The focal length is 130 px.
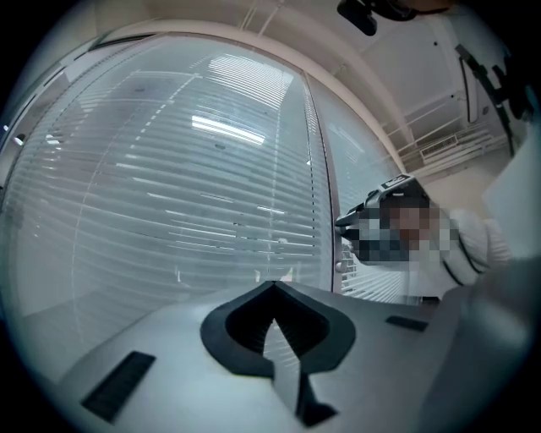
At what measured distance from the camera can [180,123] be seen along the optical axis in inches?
8.45

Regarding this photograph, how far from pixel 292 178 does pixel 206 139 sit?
217 millimetres

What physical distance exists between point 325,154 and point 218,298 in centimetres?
47.7

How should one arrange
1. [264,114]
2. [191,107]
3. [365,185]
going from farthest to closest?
1. [365,185]
2. [264,114]
3. [191,107]

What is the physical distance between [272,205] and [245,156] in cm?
12.7

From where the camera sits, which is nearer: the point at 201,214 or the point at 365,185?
the point at 201,214

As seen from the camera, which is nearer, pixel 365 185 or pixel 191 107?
pixel 191 107

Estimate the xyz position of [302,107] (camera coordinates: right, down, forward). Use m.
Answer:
(0.127, -0.450, 0.425)

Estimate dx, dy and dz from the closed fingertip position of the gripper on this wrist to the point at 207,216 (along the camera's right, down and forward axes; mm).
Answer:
(-119, -55, 98)

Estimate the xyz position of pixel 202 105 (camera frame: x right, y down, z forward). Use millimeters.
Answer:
(-180, -291, 245)

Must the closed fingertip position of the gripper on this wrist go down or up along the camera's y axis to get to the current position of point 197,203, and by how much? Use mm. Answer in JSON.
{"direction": "up", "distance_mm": 77}

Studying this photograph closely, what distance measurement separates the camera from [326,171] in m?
0.361

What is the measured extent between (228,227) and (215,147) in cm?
17.4

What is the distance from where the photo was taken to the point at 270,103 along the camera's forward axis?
35.0 cm

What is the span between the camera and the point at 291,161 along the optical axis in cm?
31.7

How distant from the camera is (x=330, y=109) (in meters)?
0.579

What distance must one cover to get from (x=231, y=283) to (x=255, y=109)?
0.451 metres

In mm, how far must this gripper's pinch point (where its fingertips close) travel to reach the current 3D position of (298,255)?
165

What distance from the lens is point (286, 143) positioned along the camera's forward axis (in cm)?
32.7

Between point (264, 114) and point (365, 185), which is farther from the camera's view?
point (365, 185)

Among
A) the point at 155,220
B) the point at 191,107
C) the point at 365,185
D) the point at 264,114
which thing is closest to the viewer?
the point at 155,220

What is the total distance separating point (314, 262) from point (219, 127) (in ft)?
1.272

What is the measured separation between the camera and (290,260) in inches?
10.00

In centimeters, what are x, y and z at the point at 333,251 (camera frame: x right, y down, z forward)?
(15.3, 8.6, 29.1)

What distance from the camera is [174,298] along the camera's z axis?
6.10 inches

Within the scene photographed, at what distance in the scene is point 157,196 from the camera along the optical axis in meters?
0.177

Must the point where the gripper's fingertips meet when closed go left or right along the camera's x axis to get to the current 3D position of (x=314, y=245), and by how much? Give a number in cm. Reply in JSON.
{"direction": "right", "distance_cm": 9.1}
